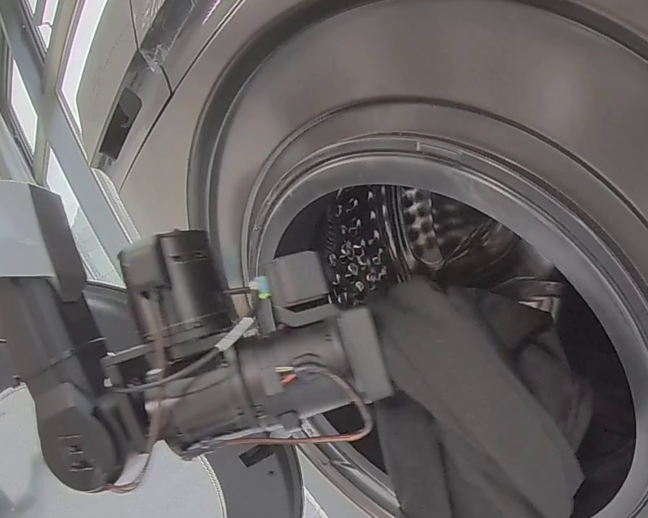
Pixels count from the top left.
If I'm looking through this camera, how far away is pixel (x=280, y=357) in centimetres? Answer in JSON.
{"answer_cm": 20.9}
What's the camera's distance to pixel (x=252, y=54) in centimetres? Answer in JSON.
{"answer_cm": 22.7}
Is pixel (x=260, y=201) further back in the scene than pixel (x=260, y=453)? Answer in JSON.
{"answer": false}
